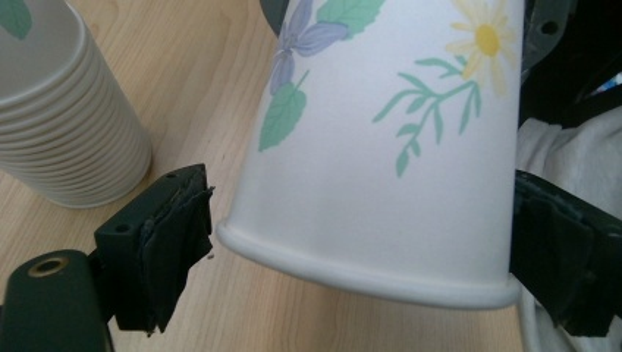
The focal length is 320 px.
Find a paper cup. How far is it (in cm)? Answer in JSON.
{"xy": [371, 206], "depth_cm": 6.1}
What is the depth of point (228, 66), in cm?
27.1
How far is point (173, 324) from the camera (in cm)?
17.6
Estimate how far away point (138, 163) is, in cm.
20.5
